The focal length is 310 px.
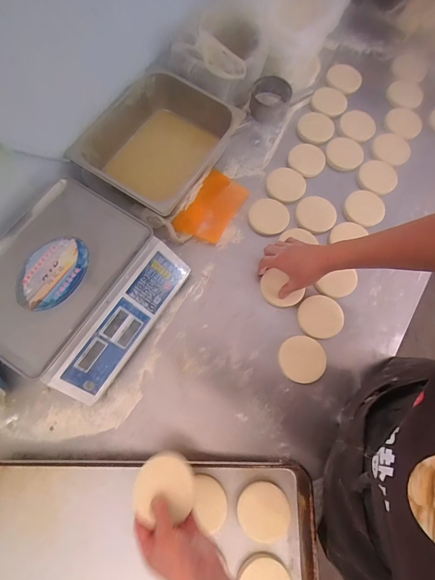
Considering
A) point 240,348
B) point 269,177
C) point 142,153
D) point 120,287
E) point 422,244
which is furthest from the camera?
point 142,153

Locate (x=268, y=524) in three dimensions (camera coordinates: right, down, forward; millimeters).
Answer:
(92, 420, 553)

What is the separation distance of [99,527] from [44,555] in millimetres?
91

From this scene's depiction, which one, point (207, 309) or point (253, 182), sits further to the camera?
point (253, 182)

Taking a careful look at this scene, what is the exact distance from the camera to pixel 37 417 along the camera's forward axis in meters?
0.597

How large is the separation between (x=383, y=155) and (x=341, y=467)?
0.737 metres

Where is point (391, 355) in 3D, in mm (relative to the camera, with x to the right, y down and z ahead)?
(382, 144, 680)

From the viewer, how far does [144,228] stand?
588 millimetres

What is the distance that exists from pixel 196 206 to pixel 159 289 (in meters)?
0.232

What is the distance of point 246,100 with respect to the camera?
0.823 metres

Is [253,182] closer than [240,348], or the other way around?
[240,348]

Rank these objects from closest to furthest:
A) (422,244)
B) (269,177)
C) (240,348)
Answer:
(422,244) → (240,348) → (269,177)

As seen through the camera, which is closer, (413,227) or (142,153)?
(413,227)

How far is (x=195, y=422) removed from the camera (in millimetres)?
613

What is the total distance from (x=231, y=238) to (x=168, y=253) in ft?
0.540

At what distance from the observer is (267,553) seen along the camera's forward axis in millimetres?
549

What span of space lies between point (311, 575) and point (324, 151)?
2.892ft

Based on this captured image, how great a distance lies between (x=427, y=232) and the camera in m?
0.479

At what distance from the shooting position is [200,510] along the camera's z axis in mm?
551

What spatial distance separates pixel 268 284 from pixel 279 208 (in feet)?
0.650

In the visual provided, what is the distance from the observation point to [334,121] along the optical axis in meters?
0.794

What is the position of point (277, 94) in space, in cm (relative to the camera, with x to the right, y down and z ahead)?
(15.5, -50.4, 79.7)

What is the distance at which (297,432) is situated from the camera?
620 mm
